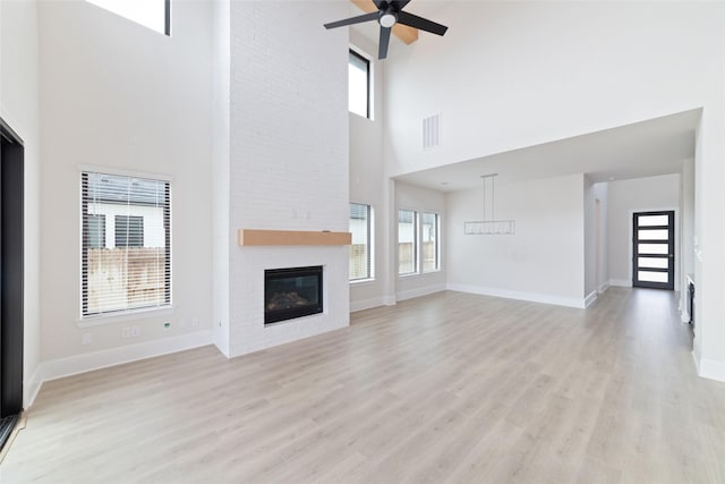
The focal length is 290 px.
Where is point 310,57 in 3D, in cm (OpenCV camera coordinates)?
(-78, -280, 445)

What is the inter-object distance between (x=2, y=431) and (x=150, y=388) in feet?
3.00

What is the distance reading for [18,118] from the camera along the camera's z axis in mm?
2445

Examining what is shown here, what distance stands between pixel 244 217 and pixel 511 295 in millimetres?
6372

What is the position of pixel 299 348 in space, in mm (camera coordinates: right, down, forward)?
(-841, 1424, 3926)

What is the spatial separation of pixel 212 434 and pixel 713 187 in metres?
5.28

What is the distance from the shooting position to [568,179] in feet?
20.8

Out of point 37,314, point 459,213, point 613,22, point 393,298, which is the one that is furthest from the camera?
point 459,213

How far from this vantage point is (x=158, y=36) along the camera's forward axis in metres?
3.67

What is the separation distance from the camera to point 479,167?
5.63 metres

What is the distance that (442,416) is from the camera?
7.82 ft

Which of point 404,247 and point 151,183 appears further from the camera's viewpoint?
point 404,247

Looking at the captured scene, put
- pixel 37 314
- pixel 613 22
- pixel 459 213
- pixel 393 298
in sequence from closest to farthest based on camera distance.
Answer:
pixel 37 314 < pixel 613 22 < pixel 393 298 < pixel 459 213

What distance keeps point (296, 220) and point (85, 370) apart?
9.49ft

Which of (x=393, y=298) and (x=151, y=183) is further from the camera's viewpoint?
(x=393, y=298)

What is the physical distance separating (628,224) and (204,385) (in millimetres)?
11718

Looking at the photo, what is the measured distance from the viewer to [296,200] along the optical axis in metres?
4.29

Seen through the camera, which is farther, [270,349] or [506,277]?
[506,277]

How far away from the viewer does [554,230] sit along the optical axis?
258 inches

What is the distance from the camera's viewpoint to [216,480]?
175 centimetres

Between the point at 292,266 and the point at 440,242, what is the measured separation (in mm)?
5188

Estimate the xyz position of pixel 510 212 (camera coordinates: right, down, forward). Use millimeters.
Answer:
(3657, -729, 7262)

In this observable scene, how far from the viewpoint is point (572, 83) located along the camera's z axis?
155 inches
